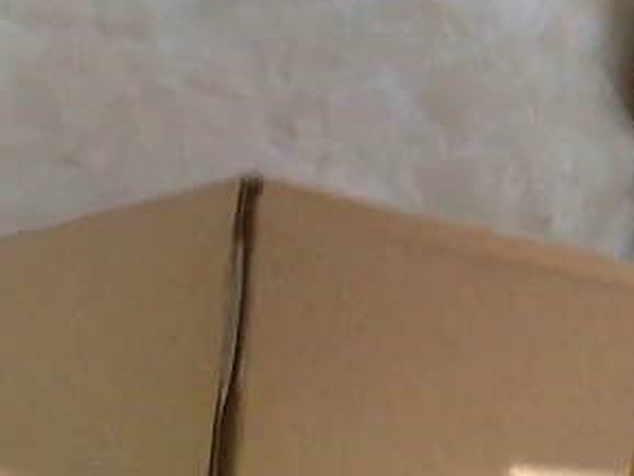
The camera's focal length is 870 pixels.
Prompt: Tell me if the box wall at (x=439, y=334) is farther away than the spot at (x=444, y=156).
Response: No.

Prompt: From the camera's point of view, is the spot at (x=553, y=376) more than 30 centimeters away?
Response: No.

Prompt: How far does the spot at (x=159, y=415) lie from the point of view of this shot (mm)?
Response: About 133 millimeters.

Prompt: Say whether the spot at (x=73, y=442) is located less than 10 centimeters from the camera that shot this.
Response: No.

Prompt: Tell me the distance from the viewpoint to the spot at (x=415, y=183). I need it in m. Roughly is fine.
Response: About 0.36 meters.

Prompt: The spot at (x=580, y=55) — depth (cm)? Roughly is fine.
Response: About 43 centimeters.

